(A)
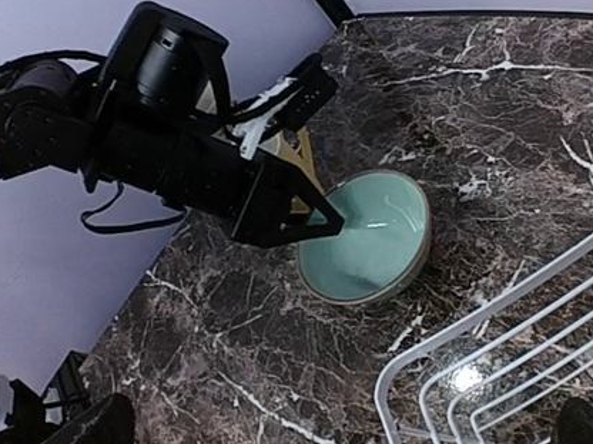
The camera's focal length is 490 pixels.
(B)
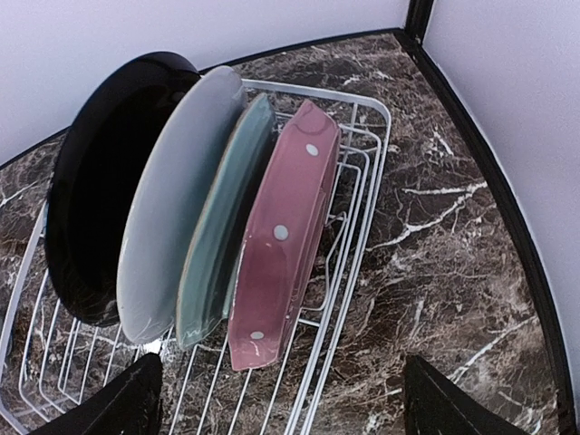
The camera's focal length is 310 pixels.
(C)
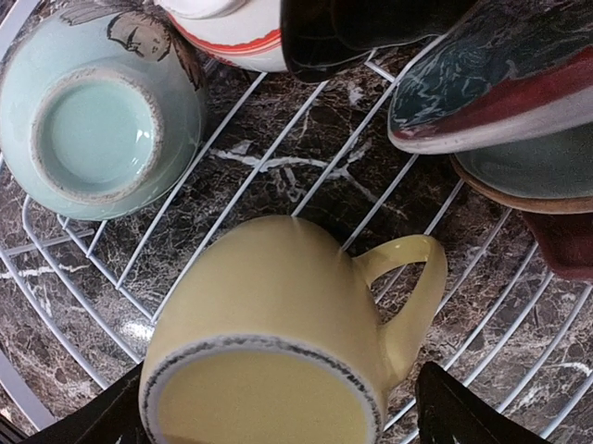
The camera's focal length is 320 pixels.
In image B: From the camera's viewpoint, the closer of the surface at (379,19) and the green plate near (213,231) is the green plate near (213,231).
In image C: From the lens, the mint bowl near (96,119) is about 9.7 centimetres away.
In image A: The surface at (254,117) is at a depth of 35.6 centimetres.
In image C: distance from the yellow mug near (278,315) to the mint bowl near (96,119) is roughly 9.4 centimetres
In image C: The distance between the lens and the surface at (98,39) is 9.2 centimetres.
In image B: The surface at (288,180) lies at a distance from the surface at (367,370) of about 23.2 centimetres.
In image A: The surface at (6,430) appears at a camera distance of 43.1 centimetres.
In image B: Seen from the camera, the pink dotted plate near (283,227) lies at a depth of 13.7 centimetres.
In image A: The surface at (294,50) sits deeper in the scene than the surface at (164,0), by 14.2 centimetres.
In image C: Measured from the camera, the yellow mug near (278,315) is 6.4 centimetres away.
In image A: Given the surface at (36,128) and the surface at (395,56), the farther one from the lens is the surface at (395,56).
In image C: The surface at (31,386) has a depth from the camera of 22.0 centimetres.
